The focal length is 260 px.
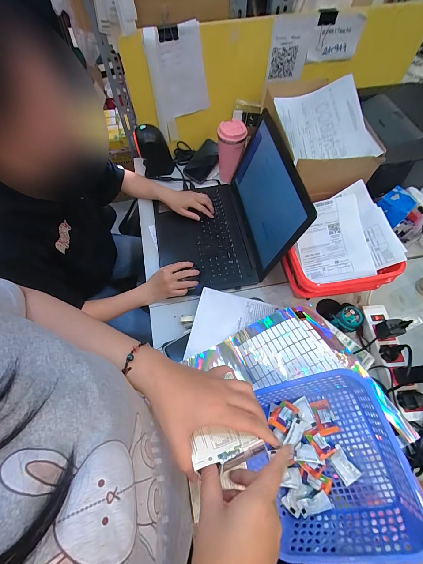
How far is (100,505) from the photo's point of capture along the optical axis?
0.178 m

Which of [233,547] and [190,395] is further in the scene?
[190,395]

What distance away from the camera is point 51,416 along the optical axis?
0.615 feet

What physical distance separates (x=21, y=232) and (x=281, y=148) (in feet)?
2.026

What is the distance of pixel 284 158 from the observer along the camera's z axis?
2.015 ft

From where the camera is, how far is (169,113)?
1009 millimetres

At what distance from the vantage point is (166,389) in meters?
0.304

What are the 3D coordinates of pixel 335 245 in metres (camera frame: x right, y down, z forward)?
(0.302, -0.088, 0.642)

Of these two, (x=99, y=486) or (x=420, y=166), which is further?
(x=420, y=166)

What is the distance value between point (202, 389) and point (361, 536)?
318 millimetres

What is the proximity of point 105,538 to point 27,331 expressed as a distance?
152mm

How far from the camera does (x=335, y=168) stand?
2.007 ft

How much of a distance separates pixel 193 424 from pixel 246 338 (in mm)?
299

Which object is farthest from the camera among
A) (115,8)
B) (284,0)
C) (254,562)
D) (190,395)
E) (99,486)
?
(284,0)

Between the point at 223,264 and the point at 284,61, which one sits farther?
the point at 284,61

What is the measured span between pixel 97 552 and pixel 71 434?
0.071 metres

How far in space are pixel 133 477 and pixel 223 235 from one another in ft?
2.142

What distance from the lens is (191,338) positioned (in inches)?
24.19

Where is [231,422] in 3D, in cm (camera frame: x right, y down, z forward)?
(2.2, 15.7, 29.5)

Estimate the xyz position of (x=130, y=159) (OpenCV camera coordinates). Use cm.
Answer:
(-49.6, -74.8, 160.9)

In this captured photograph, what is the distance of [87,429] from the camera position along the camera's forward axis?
0.657ft

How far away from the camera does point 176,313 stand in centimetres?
66.7

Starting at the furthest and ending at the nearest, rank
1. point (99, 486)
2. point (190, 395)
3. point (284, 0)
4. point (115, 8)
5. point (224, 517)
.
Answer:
1. point (284, 0)
2. point (115, 8)
3. point (190, 395)
4. point (224, 517)
5. point (99, 486)
